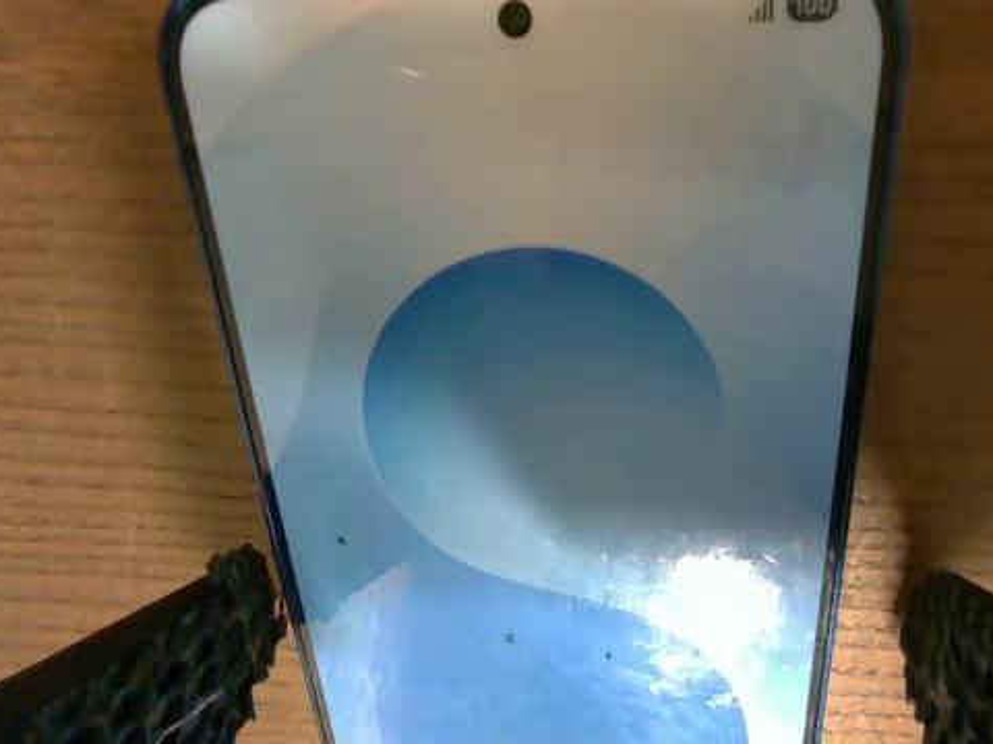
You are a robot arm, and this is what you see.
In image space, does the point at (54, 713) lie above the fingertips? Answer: no
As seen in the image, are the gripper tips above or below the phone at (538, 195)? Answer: below
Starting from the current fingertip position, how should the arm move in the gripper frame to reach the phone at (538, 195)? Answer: left 0.2 in / up 2.3 in / forward 0.0 in
